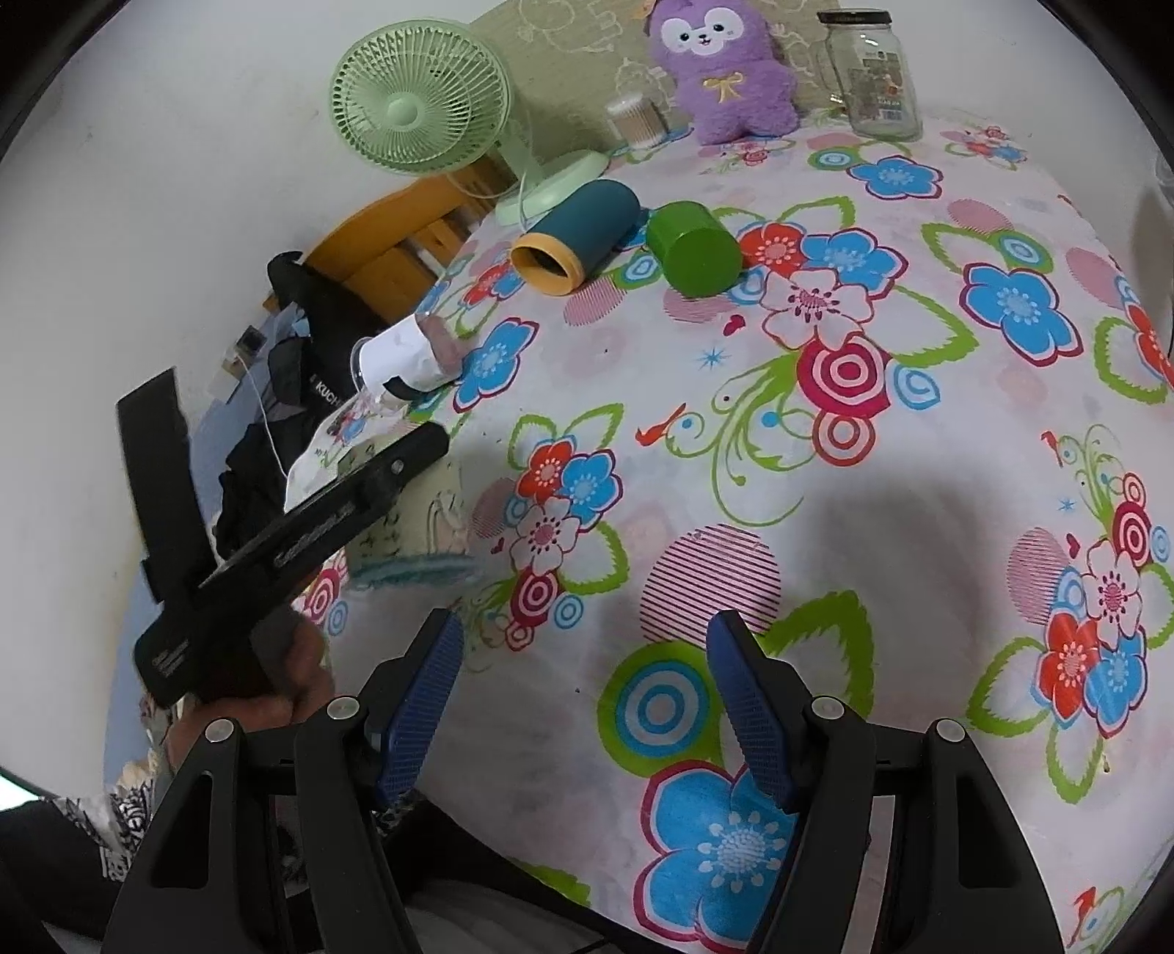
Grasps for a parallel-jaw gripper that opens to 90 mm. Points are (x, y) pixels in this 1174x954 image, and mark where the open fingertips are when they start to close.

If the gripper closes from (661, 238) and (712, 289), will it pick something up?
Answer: Yes

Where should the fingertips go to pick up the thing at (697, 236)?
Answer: [[646, 277], [740, 236]]

